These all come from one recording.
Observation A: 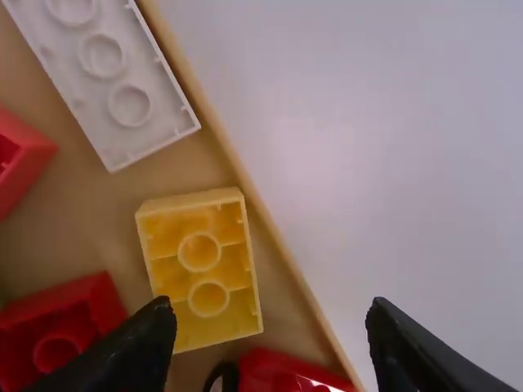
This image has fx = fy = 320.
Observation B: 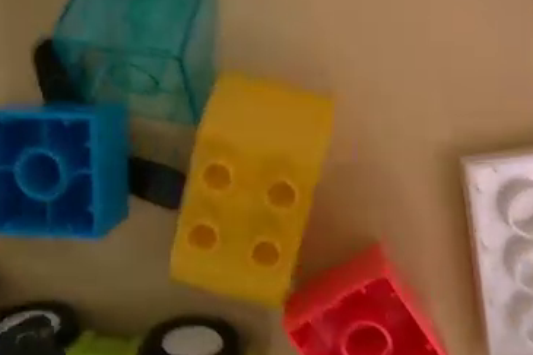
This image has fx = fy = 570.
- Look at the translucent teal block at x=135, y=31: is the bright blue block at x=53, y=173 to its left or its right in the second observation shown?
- left
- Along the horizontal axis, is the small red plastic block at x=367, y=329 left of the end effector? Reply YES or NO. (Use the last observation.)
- NO
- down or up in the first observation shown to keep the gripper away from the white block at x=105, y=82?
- down
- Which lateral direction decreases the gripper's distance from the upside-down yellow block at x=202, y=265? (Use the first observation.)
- left
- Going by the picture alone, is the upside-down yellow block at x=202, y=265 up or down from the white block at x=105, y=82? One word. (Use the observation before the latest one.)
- down
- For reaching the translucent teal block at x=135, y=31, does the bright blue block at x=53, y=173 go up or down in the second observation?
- up
